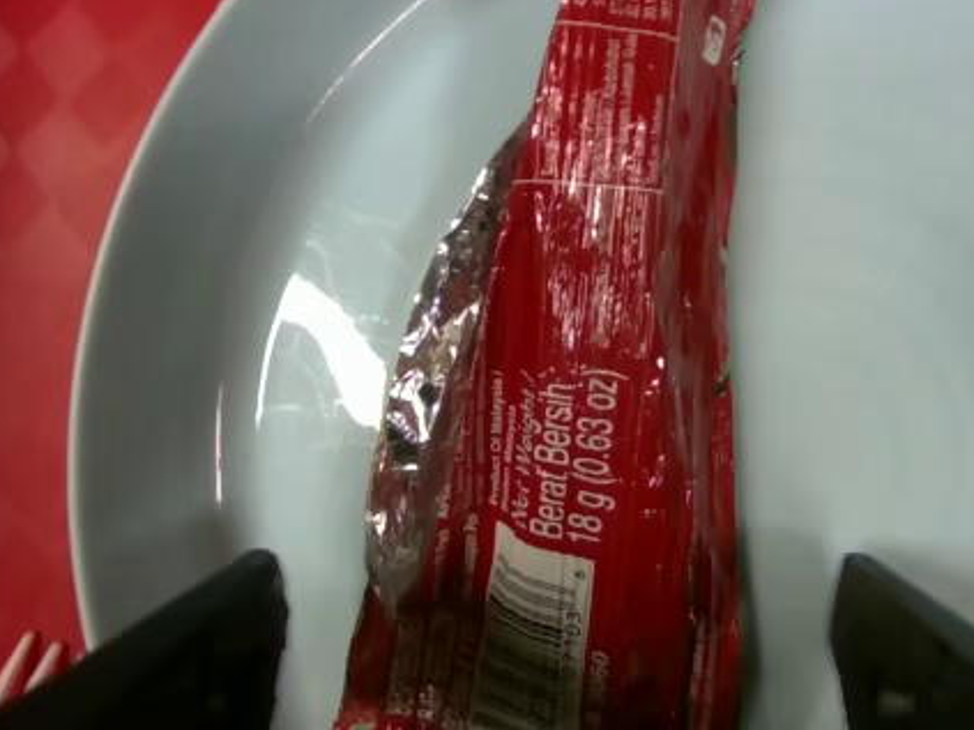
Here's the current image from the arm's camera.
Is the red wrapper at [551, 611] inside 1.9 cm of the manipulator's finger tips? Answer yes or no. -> Yes
